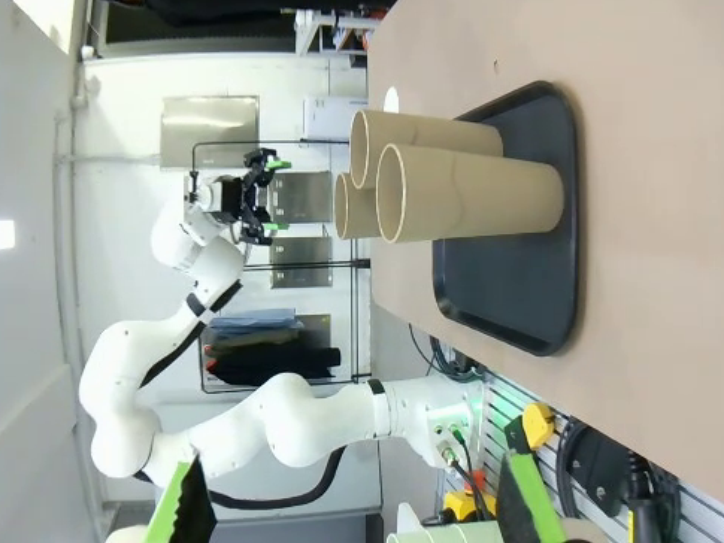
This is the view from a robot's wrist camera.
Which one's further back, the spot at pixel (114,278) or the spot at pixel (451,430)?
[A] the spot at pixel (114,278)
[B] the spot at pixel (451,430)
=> A
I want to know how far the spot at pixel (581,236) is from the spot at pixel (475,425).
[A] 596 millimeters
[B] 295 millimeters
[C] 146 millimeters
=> A
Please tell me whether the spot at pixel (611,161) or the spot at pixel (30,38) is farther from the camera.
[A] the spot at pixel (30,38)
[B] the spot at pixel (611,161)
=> A
